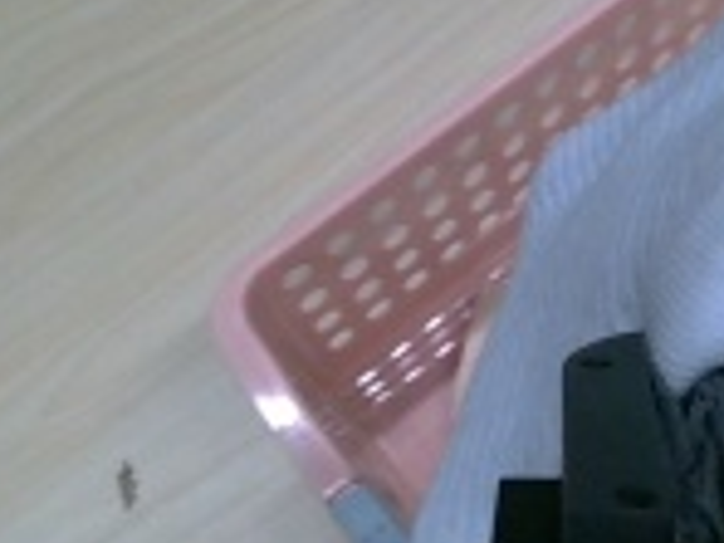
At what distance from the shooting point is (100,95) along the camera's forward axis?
0.425 m

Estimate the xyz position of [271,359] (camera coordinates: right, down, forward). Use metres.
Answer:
(-0.021, 0.023, 0.278)

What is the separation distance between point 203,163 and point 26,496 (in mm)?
129

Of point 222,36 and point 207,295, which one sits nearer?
point 207,295

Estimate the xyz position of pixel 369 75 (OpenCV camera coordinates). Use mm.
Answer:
(5, -71, 404)

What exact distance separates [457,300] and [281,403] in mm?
103

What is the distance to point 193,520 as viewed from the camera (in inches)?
13.97

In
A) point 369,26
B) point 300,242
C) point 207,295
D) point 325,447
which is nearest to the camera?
point 325,447

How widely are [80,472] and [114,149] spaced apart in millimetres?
119

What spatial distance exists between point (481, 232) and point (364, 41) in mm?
102

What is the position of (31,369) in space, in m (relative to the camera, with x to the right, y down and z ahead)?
(-0.109, 0.035, 0.388)

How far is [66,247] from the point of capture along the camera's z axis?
404mm

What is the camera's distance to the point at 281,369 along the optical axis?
0.278 m

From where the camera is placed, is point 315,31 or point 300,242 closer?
point 300,242

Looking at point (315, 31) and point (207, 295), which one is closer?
point (207, 295)

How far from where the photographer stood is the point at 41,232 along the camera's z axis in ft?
1.339

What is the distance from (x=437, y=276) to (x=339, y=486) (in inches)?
4.17

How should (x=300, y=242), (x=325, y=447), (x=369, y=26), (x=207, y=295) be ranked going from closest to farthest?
(x=325, y=447) → (x=300, y=242) → (x=207, y=295) → (x=369, y=26)

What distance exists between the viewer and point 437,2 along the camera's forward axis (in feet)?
1.345

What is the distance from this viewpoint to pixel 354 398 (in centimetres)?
35.2

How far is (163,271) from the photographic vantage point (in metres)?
0.392

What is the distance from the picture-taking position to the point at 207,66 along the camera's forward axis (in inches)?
16.56

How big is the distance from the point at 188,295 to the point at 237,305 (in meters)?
0.103
